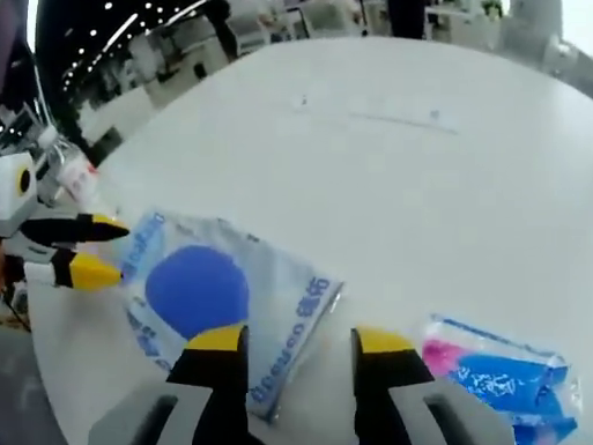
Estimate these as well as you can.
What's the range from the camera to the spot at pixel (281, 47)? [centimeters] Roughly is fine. The camera is 76 centimeters from the spot at pixel (281, 47).
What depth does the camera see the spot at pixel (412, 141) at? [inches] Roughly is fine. 10 inches from the camera.
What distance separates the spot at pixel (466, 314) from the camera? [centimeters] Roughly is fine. About 13 centimeters from the camera.
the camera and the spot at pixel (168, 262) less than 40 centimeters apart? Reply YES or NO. YES
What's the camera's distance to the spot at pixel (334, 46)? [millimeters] I'd say 609 millimeters.
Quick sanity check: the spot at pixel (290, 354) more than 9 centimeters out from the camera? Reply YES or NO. YES
